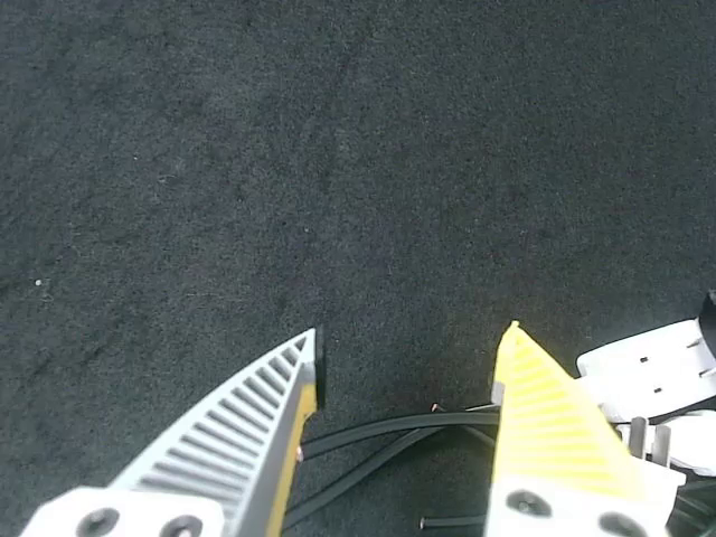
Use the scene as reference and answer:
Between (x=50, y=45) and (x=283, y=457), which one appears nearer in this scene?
(x=283, y=457)

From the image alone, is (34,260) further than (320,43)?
No

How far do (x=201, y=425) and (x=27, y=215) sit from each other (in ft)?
0.51

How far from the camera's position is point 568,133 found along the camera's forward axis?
0.25m

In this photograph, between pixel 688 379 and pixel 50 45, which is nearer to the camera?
pixel 688 379

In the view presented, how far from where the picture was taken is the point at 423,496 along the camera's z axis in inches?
7.34

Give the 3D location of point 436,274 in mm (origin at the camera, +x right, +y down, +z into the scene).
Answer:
(38, 5, 215)

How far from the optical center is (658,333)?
7.48 inches

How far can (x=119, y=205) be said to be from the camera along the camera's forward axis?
208mm

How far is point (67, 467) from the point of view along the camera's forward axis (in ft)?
0.57

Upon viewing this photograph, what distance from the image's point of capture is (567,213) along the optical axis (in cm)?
23.4

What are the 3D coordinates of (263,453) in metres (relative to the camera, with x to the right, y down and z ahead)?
(-0.014, 0.033, 0.088)

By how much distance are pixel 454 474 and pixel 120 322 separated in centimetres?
13.8

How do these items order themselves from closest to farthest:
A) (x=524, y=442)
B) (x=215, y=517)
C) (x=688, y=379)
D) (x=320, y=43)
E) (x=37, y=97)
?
(x=215, y=517) < (x=524, y=442) < (x=688, y=379) < (x=37, y=97) < (x=320, y=43)

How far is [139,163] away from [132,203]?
0.71 inches

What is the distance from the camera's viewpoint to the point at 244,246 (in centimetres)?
20.9

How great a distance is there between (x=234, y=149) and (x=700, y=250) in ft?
0.72

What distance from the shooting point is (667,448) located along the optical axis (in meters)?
0.18

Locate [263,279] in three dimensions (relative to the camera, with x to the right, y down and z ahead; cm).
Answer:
(-3.3, 0.7, 20.5)

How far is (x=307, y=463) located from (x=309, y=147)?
0.13 m

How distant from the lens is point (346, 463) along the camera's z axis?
187 millimetres

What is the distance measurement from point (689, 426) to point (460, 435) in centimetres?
8.4

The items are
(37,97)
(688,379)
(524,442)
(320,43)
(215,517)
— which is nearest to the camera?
(215,517)
